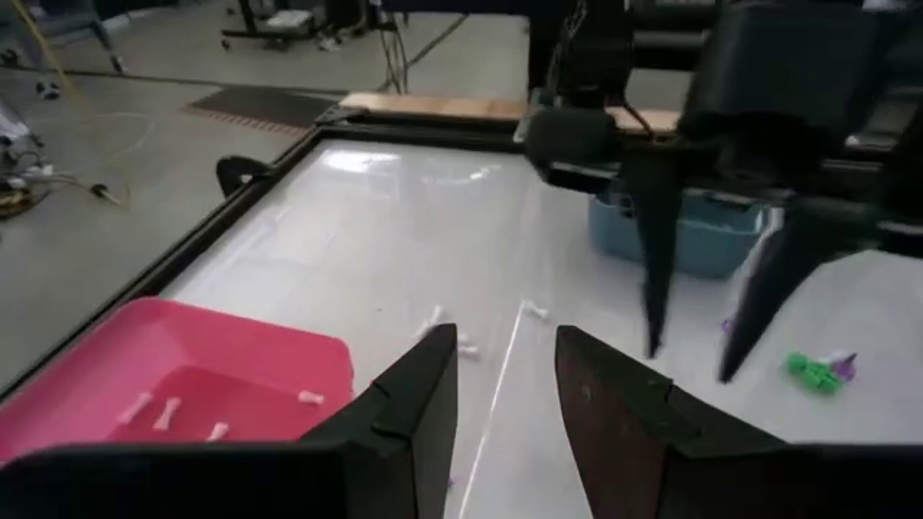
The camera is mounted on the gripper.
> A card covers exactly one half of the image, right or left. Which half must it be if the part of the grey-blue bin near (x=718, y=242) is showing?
Left.
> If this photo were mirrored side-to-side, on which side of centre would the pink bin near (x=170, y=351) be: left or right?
Right.
